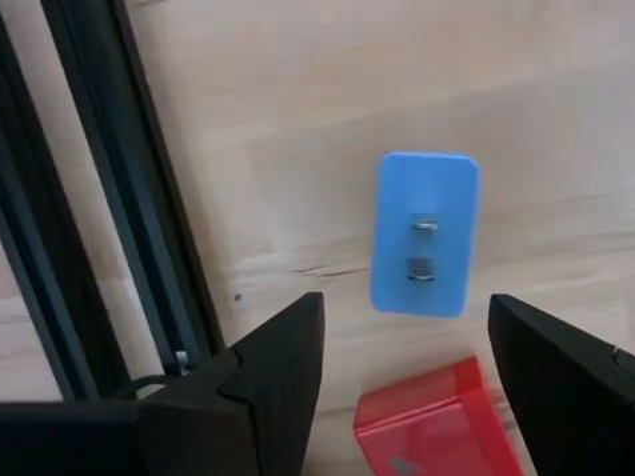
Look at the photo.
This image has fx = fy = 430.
Is the blue block located at x=426, y=219 further than 49 mm from the axis the gripper points along?
a) Yes b) No
b
Does 11 mm of forward motion undershoot the blue block located at x=426, y=219, in terms of where the gripper's fingertips end up?
a) No b) Yes
b
